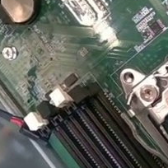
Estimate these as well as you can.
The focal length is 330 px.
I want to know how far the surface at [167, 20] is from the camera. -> Roughly 153 mm from the viewpoint.
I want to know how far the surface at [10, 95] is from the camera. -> Roughly 199 mm from the viewpoint.
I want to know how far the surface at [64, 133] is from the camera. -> Roughly 182 mm from the viewpoint.
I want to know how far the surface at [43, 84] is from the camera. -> Roughly 189 mm from the viewpoint.
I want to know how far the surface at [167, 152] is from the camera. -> Roughly 161 mm from the viewpoint.
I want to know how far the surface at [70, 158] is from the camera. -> Roughly 187 mm from the viewpoint.
